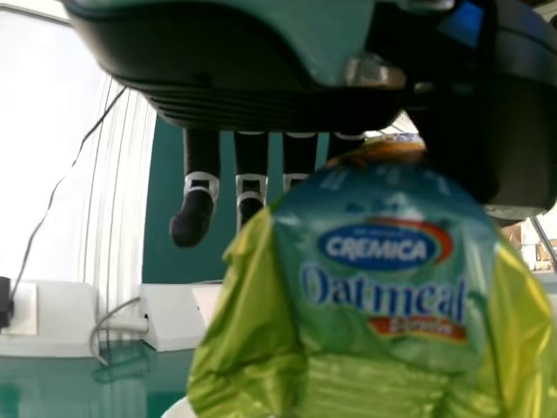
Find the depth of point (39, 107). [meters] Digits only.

0.46

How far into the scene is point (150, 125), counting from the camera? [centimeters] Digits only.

59

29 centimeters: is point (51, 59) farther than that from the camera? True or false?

true

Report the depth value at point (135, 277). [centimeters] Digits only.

52

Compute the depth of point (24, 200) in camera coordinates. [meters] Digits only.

0.43

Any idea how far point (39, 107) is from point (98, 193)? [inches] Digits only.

7

